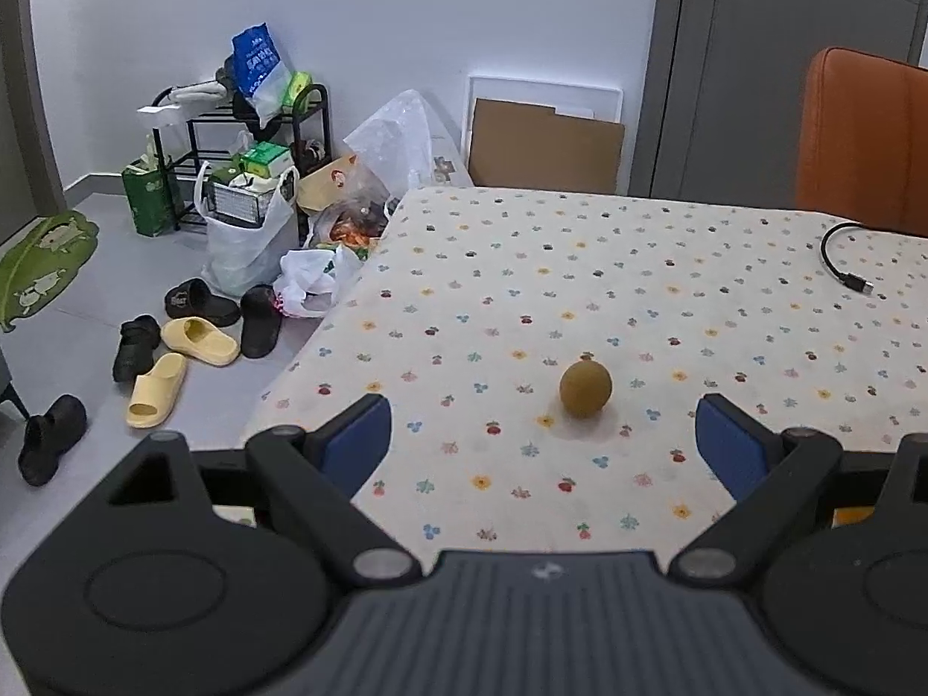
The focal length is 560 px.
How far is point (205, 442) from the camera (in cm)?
104.6
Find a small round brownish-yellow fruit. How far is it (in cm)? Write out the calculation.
Position in the image: (587, 386)
Opposite edges: (561, 400), (610, 375)
Span in pixels = √((610 − 561)² + (400 − 375)²) = 55 px
Real span ≈ 2.7 cm
Distance = focal length × real span ÷ span in pixels = 560 × 2.7 ÷ 55 = 27.5 cm
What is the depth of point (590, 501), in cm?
22.7
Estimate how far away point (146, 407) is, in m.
1.03
